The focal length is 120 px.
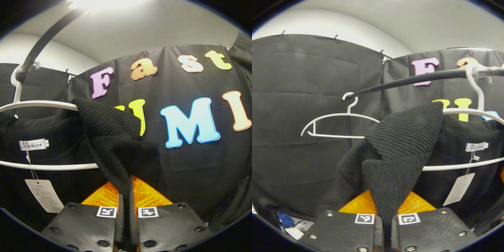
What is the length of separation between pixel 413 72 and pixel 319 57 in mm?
929

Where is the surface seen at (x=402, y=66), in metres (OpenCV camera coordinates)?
(0.260, -0.745, 1.142)

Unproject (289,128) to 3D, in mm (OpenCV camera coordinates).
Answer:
(-620, 17, 664)

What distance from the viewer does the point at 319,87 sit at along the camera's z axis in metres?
0.806

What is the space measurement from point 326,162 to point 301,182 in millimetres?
309

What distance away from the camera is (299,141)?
27.96 inches

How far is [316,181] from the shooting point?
2.551ft

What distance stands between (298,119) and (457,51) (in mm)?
1574

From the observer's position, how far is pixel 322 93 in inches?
32.49

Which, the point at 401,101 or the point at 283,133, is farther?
the point at 401,101

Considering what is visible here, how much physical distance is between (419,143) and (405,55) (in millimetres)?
1428

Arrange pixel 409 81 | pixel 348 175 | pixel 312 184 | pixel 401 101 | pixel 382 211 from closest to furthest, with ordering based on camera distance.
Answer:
pixel 382 211
pixel 348 175
pixel 409 81
pixel 312 184
pixel 401 101

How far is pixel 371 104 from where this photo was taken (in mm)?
1137

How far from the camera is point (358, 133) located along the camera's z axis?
41.17 inches

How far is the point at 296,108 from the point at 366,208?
2.850 ft

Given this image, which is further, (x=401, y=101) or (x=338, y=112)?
(x=401, y=101)

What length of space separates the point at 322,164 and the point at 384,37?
3.009 metres

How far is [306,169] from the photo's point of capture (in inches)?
28.98

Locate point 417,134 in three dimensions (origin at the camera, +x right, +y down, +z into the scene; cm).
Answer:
(3.4, 0.8, 9.7)

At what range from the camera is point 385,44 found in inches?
80.88

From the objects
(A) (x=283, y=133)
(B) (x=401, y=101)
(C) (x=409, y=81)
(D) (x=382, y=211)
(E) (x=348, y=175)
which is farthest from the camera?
(B) (x=401, y=101)

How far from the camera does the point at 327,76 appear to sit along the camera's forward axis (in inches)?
33.40

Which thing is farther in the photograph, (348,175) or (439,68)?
(439,68)
